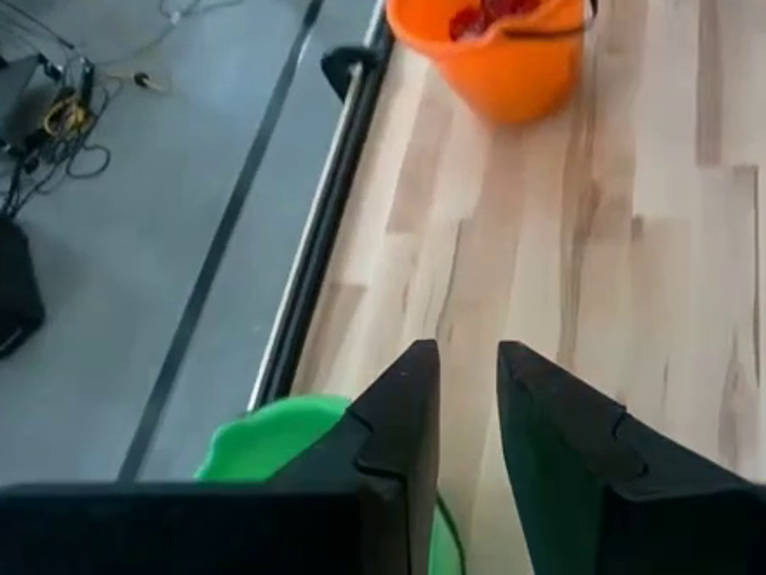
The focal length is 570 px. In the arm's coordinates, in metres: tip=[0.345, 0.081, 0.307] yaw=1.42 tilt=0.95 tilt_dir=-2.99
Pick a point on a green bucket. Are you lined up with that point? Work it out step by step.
Green bucket: pixel (260, 443)
Going straight down, the gripper lands at: (626, 530)
Offset right in the picture ≈ -0.192 m
Offset up in the picture ≈ 0.044 m
Picture right, in the arm's axes = (cos(yaw), sin(yaw)) = (cos(1.42), sin(1.42)) = (0.150, 0.989)
Picture up, in the arm's axes = (-sin(yaw), cos(yaw)) = (-0.989, 0.150)
Move = offset right * picture right + offset up * picture up = -0.192 * (0.150, 0.989) + 0.044 * (-0.989, 0.150) = (-0.072, -0.183) m
New position = tip + move = (0.345, 0.081) + (-0.072, -0.183) = (0.273, -0.102) m
Distance to move = sqrt((-0.072)^2 + (-0.183)^2) = 0.197 m
Lined up (within 0.02 m)? 0.197 >= 0.02, so no
